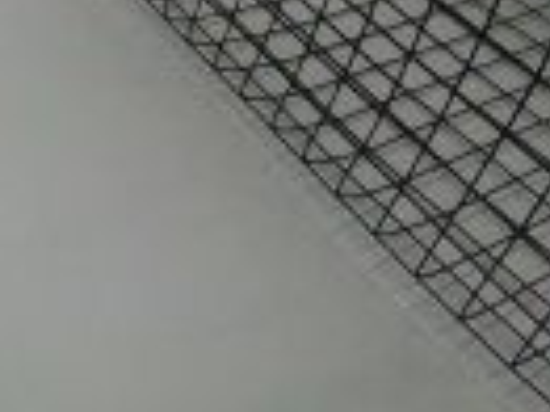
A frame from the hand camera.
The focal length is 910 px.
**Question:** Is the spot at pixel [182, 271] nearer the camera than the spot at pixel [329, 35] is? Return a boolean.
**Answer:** true

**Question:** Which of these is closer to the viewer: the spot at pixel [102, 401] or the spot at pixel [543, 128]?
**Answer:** Looking at the spot at pixel [102, 401] and the spot at pixel [543, 128], the camera sits closer to the spot at pixel [102, 401].

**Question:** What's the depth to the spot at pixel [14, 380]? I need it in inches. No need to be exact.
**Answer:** The range from the camera to the spot at pixel [14, 380] is 7 inches.

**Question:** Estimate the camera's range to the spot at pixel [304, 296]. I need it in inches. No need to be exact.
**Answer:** Along the camera's viewing axis, the spot at pixel [304, 296] is 8 inches out.

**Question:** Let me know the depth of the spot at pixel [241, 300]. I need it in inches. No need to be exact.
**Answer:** The spot at pixel [241, 300] sits 8 inches from the camera.

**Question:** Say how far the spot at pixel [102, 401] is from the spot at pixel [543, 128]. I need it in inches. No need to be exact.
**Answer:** In the real scene, the spot at pixel [102, 401] and the spot at pixel [543, 128] are separated by 6 inches, point to point.

